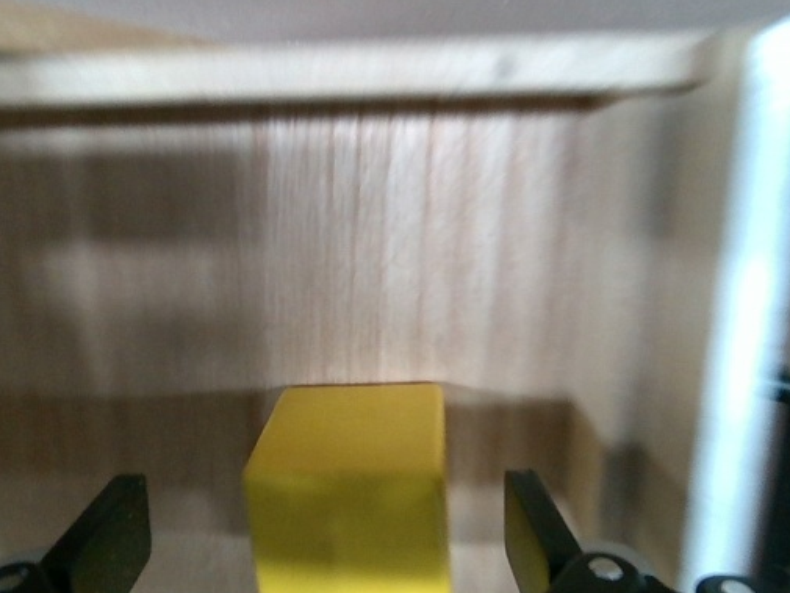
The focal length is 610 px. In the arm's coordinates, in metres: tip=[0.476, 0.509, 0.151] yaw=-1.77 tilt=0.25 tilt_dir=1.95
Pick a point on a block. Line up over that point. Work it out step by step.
Block: at (352, 510)
Where the gripper would land: (326, 482)
Offset right in the picture ~ 0.010 m
Offset up in the picture ~ 0.000 m
Picture right, in the arm's axes = (cos(yaw), sin(yaw)) = (cos(-1.77), sin(-1.77)) = (-0.198, -0.980)
Picture up, in the arm's axes = (-sin(yaw), cos(yaw)) = (0.980, -0.198)
Move = offset right * picture right + offset up * picture up = 0.010 * (-0.198, -0.980) + 0.000 * (0.980, -0.198) = (-0.002, -0.010) m
New position = tip + move = (0.476, 0.509) + (-0.002, -0.010) = (0.474, 0.499) m
Length of the move = sqrt((-0.002)**2 + (-0.010)**2) = 0.010 m
Lined up before moving (within 0.02 m)? 0.010 < 0.02, so yes
